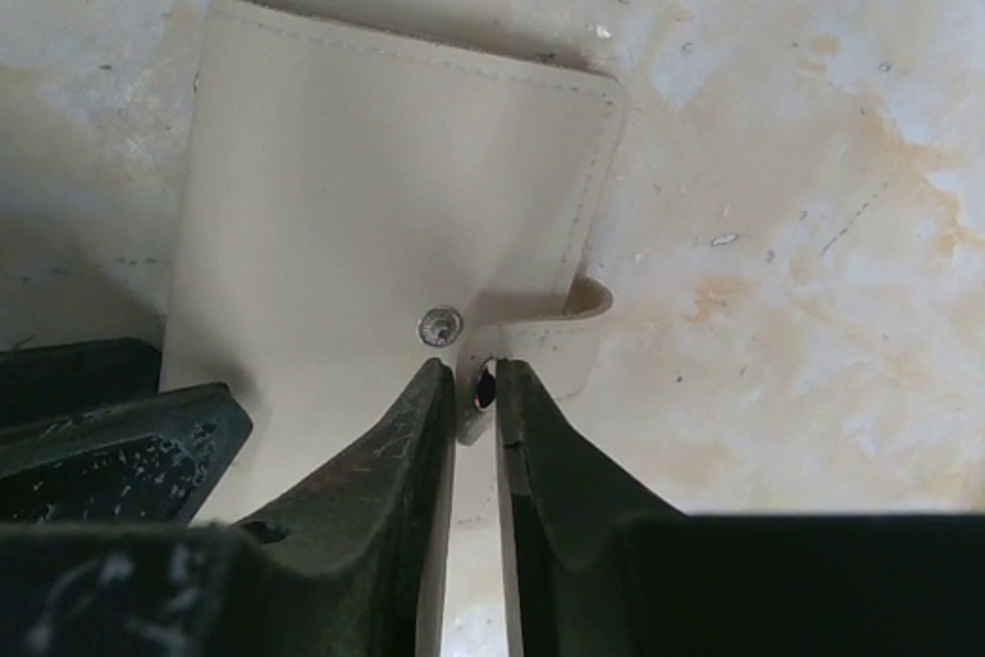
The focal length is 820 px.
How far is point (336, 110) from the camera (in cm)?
14.0
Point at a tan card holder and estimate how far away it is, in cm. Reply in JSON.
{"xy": [402, 155], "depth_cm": 14.5}
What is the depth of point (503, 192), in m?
0.152
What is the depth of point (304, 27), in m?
0.136
